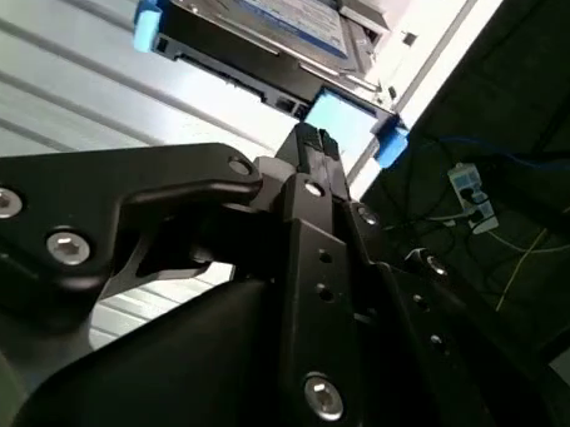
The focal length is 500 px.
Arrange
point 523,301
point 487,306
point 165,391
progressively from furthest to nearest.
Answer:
point 523,301 → point 487,306 → point 165,391

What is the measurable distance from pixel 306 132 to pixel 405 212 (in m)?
1.31

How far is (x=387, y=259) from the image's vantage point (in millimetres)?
117

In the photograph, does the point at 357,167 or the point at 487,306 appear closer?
the point at 487,306

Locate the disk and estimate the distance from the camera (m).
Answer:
(273,11), 0.226 m

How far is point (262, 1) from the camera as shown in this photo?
0.23 m

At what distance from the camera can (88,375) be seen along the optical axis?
0.06 meters

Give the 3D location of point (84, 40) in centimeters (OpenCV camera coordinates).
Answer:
(-14.2, -12.3, 34.2)

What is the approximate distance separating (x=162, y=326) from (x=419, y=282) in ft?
0.18

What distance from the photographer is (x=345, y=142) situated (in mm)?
208

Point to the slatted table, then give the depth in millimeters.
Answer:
[30,79], 359 millimeters

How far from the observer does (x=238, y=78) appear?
0.647ft

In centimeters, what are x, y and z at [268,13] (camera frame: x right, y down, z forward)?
(-0.7, -9.1, 22.0)

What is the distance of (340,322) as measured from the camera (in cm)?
8.1

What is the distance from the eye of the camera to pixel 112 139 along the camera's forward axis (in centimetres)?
38.8

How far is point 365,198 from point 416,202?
0.477 feet

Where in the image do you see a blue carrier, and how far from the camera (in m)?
[147,19], 0.174 m

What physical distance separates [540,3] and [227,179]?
122.2 centimetres

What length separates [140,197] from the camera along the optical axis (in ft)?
0.29

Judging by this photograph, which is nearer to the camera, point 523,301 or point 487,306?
point 487,306
